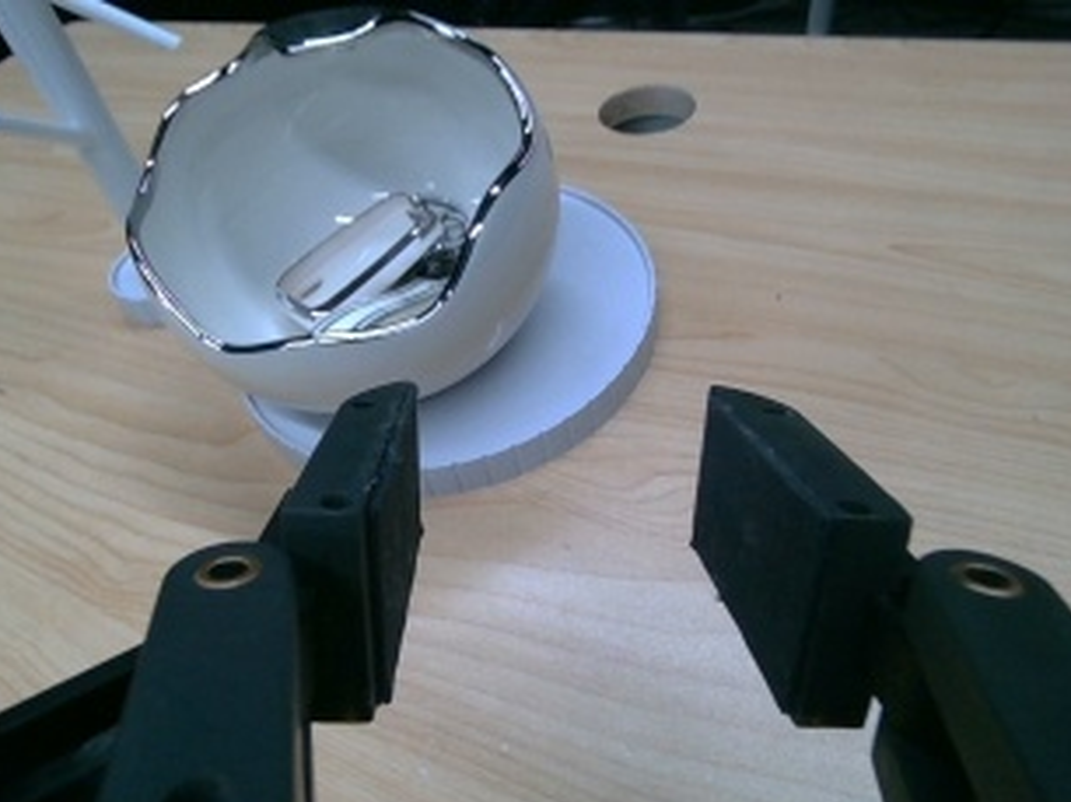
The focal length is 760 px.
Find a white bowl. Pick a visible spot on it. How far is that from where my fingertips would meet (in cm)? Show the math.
Where the fingertips would meet: pixel (559, 464), depth ≈ 11.2 cm
White bowl: pixel (348, 176), depth ≈ 30.0 cm
Ahead = object depth − fingertip depth = 30.0 − 11.2 = 18.8 cm
Right of the fingertips ≈ -6.8 cm
Down from the fingertips ≈ -10.2 cm
Distance = √(ahead² + right² + down²) = √(18.8² + (-6.8)² + (-10.2)²) = 22.4 cm
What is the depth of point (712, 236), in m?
0.318
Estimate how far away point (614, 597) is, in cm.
22.2
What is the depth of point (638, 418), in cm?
26.3
